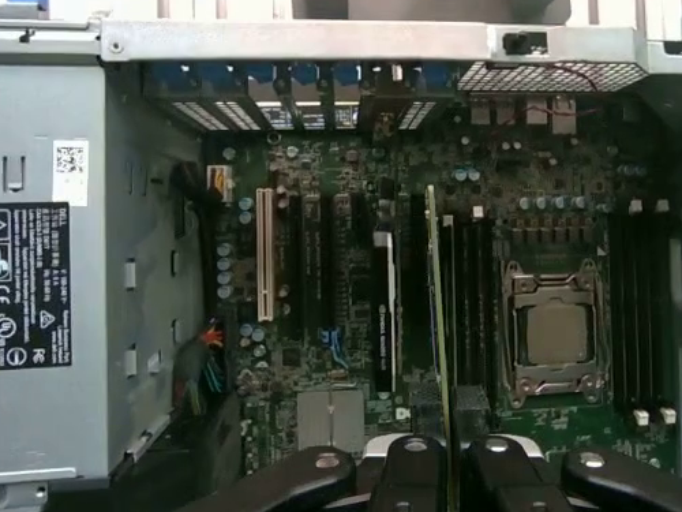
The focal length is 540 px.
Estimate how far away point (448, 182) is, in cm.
37.9
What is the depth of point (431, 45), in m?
0.226
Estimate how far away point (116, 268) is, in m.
0.224
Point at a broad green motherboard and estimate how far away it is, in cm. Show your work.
Location: (551, 243)
Endpoints: (219, 299), (666, 283)
Apparent span = √((666 - 219)² + (299 - 283)²) = 447 px
Actual span ≈ 31.6 cm
Distance from the camera = focal length · actual span / apparent span = 540 · 31.6 / 447 = 38.2 cm
